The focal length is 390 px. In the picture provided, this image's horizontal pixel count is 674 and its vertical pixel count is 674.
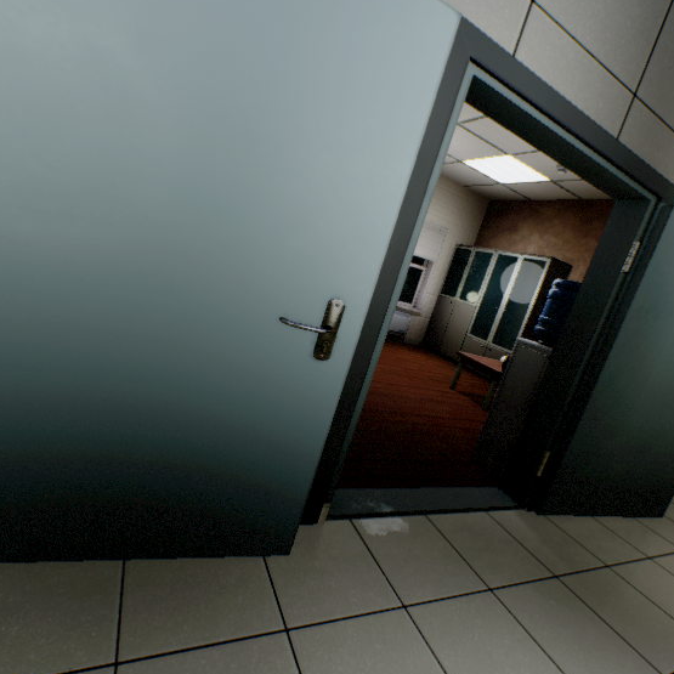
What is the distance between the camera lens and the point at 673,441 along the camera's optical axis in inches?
112

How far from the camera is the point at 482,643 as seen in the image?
1.49 metres

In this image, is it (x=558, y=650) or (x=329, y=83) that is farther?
(x=558, y=650)

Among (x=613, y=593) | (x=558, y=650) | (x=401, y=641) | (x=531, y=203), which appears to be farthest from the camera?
(x=531, y=203)

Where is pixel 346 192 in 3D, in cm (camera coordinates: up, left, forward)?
(47, -3, 125)

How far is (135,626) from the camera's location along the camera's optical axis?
1.19m

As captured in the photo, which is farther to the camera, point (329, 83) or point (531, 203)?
point (531, 203)

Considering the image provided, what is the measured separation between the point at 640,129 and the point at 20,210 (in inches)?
107

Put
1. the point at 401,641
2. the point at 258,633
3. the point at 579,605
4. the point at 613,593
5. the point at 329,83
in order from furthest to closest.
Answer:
the point at 613,593, the point at 579,605, the point at 401,641, the point at 258,633, the point at 329,83

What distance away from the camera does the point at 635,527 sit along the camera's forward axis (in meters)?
2.85

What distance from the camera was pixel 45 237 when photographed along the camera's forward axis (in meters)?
1.02

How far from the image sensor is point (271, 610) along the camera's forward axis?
1364 millimetres

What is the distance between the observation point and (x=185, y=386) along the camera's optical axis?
1.25m

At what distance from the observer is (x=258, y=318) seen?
49.9 inches

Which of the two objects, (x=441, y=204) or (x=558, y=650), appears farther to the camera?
(x=441, y=204)

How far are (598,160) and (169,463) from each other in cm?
239

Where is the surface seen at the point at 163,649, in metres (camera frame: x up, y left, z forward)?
(-0.90, 0.50, 1.15)

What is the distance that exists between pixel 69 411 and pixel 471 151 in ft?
19.8

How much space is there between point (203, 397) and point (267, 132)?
0.84 metres

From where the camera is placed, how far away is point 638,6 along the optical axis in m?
1.76

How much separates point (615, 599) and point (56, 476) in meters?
2.57

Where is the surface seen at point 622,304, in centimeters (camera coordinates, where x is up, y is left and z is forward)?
(20, -171, 230)

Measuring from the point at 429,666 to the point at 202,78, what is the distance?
1957 mm
